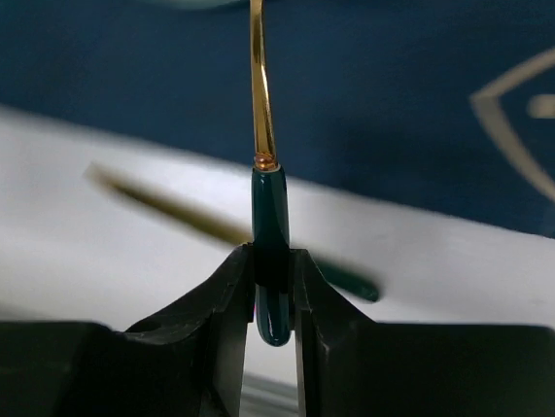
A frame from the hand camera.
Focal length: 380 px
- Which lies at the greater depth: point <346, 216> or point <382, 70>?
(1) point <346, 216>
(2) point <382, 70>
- 1
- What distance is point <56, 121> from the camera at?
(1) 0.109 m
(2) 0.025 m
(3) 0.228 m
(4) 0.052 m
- 3
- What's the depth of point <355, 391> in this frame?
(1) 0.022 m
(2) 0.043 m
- 2
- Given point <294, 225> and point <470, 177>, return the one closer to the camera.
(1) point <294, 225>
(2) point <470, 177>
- 2
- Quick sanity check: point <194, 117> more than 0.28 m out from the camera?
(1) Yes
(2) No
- 2
